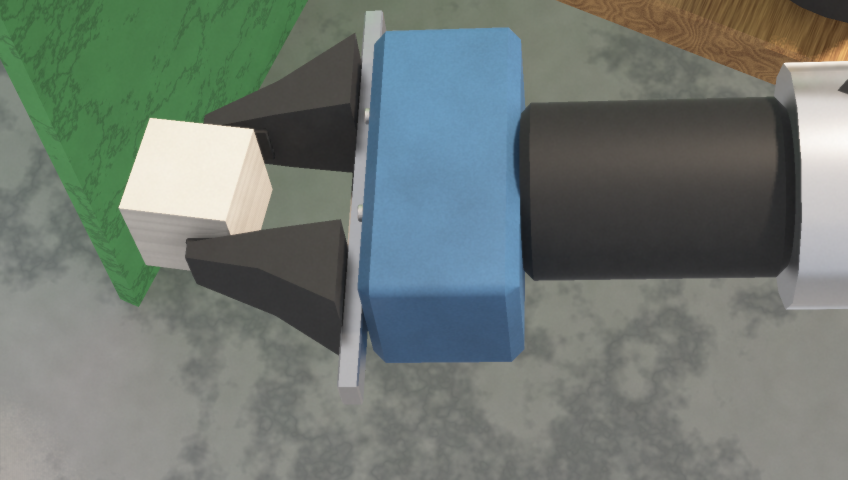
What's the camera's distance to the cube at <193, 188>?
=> about 0.454 meters
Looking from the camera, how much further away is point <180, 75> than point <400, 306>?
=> about 0.919 meters
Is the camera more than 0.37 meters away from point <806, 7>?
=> yes
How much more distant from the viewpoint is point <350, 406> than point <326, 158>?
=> about 0.969 meters
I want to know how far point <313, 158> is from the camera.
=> about 0.487 meters
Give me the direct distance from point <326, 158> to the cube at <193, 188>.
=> about 0.051 meters
